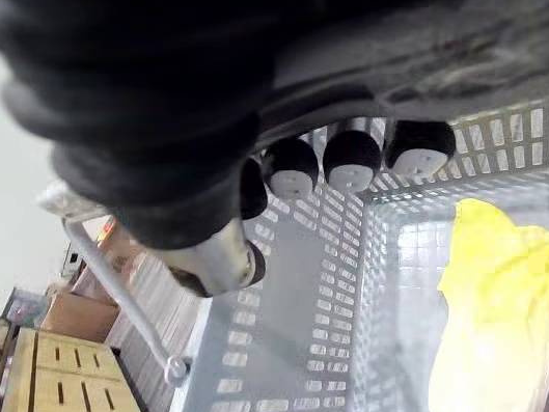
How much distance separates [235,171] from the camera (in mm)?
68

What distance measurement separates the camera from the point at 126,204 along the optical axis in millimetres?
64

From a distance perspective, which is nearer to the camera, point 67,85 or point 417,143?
point 67,85

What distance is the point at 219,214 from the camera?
2.84 inches

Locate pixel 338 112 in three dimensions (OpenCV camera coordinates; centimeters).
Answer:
(1.6, -2.4, 8.0)

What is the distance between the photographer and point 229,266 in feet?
0.299

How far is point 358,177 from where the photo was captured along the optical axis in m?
0.113

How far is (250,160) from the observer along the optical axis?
0.105 metres

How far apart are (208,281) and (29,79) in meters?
0.064

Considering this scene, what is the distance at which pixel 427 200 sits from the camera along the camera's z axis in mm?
323

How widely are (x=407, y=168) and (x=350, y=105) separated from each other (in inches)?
1.65

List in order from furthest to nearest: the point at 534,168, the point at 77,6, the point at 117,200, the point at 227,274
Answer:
the point at 534,168 > the point at 227,274 > the point at 117,200 > the point at 77,6

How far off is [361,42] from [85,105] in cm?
4.7

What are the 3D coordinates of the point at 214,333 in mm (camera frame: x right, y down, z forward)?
(-33, 69, 173)

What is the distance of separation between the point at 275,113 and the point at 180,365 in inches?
5.73

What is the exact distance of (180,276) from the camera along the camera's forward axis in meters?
0.092

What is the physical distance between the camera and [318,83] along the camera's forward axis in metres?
0.065

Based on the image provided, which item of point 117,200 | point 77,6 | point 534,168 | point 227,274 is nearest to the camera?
point 77,6

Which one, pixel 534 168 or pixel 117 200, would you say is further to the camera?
pixel 534 168

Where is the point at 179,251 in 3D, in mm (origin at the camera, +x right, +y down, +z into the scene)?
(-23, 11, 77)

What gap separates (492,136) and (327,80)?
24.0 centimetres

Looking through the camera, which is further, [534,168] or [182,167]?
[534,168]
